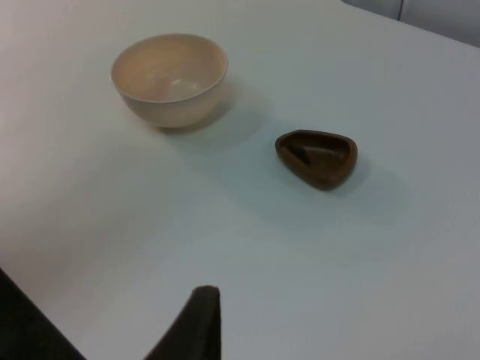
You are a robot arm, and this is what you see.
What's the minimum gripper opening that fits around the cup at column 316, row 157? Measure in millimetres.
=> 91 mm
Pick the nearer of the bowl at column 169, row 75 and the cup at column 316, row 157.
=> the cup
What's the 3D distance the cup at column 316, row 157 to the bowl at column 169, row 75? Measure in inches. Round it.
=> 10 in
